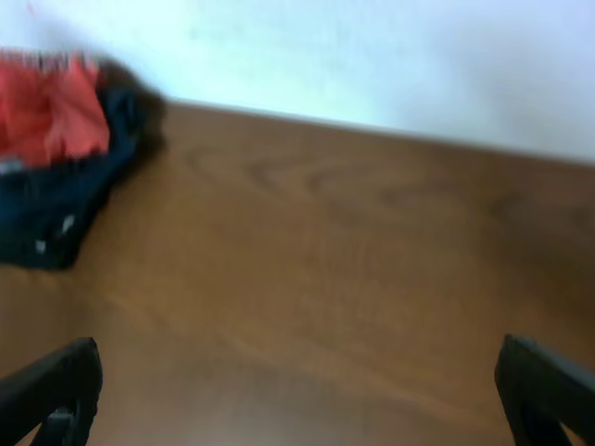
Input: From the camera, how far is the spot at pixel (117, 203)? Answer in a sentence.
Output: The spot at pixel (117, 203) has a depth from the camera of 61 cm.
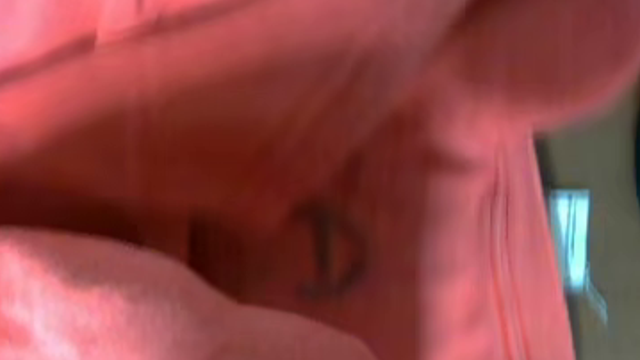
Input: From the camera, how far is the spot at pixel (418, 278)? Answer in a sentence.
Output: The spot at pixel (418, 278) has a depth from the camera of 21 cm.
